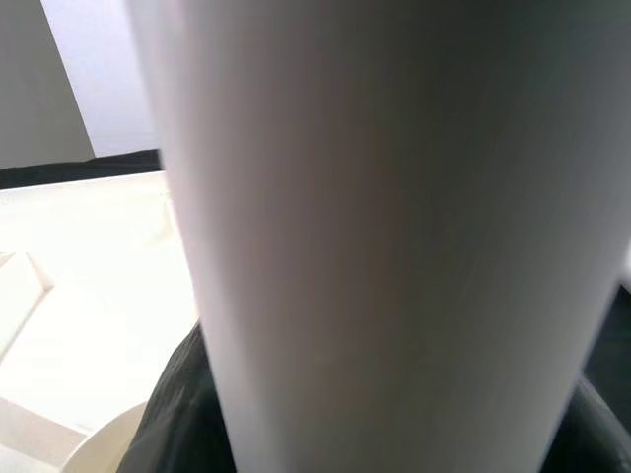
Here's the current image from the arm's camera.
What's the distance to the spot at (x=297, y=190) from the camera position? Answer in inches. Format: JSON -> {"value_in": 1.9}
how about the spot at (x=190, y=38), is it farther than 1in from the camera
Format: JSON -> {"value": true}
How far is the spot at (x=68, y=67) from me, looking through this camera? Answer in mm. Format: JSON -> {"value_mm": 493}
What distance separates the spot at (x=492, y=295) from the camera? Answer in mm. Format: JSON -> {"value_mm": 53}
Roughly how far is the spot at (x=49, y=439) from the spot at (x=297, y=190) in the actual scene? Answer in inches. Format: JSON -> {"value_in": 8.2}
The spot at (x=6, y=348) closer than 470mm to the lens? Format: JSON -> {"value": true}
